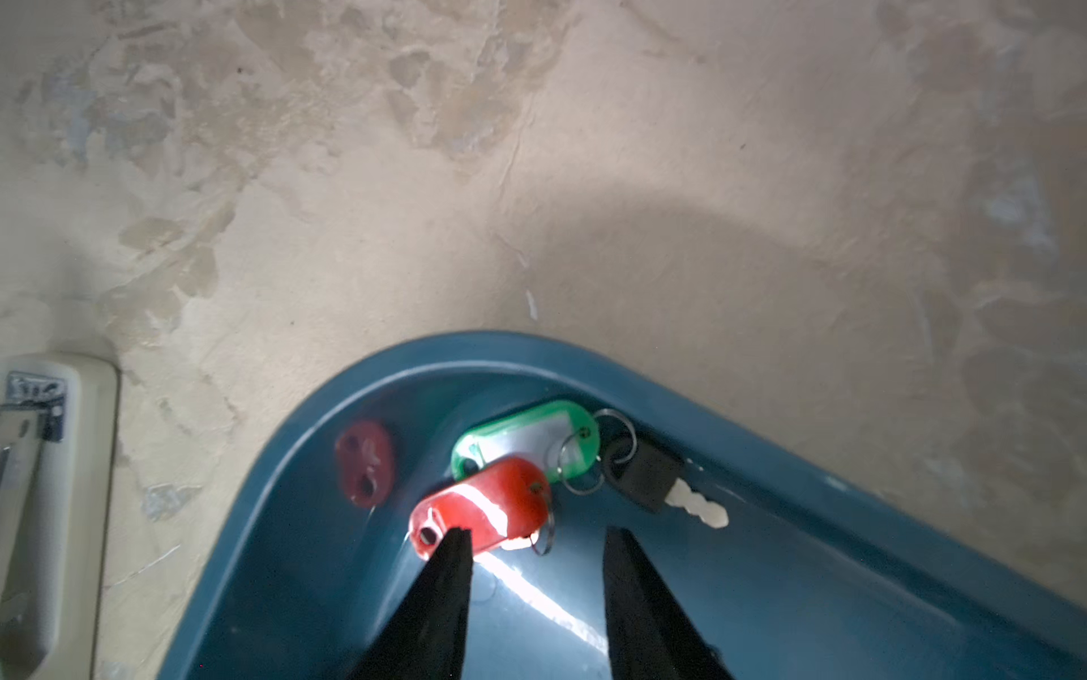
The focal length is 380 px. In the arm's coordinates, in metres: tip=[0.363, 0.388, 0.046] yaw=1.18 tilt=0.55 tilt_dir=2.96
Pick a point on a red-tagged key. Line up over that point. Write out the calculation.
Red-tagged key: pixel (482, 512)
Going straight down, the gripper lands at: (548, 520)
Error right in the picture ≈ -0.020 m
Error up in the picture ≈ 0.001 m
Picture right, in the arm's axes = (cos(yaw), sin(yaw)) = (cos(1.18), sin(1.18)) = (0.381, 0.925)
Picture up, in the arm's axes = (-sin(yaw), cos(yaw)) = (-0.925, 0.381)
Move = error right * picture right + error up * picture up = -0.020 * (0.381, 0.925) + 0.001 * (-0.925, 0.381) = (-0.009, -0.018) m
New position = tip + move = (0.363, 0.388) + (-0.009, -0.018) = (0.354, 0.370) m
Distance to move = sqrt((-0.009)^2 + (-0.018)^2) = 0.02012 m
Lined up already (within 0.02 m)? 0.02012 >= 0.02, so no
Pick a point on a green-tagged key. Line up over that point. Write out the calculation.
Green-tagged key: pixel (523, 438)
Going straight down, the gripper lands at: (548, 520)
Error right in the picture ≈ -0.008 m
Error up in the picture ≈ 0.023 m
Picture right, in the arm's axes = (cos(yaw), sin(yaw)) = (cos(1.18), sin(1.18)) = (0.381, 0.925)
Picture up, in the arm's axes = (-sin(yaw), cos(yaw)) = (-0.925, 0.381)
Move = error right * picture right + error up * picture up = -0.008 * (0.381, 0.925) + 0.023 * (-0.925, 0.381) = (-0.024, 0.001) m
New position = tip + move = (0.363, 0.388) + (-0.024, 0.001) = (0.339, 0.389) m
Distance to move = sqrt((-0.024)^2 + 0.001^2) = 0.024 m
Lined up already (within 0.02 m)? 0.024 >= 0.02, so no
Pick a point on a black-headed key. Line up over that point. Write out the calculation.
Black-headed key: pixel (648, 473)
Going straight down, the gripper lands at: (548, 520)
Error right in the picture ≈ 0.030 m
Error up in the picture ≈ 0.014 m
Picture right, in the arm's axes = (cos(yaw), sin(yaw)) = (cos(1.18), sin(1.18)) = (0.381, 0.925)
Picture up, in the arm's axes = (-sin(yaw), cos(yaw)) = (-0.925, 0.381)
Move = error right * picture right + error up * picture up = 0.030 * (0.381, 0.925) + 0.014 * (-0.925, 0.381) = (-0.002, 0.033) m
New position = tip + move = (0.363, 0.388) + (-0.002, 0.033) = (0.361, 0.421) m
Distance to move = sqrt((-0.002)^2 + 0.033^2) = 0.033 m
Lined up already (within 0.02 m)? 0.033 >= 0.02, so no
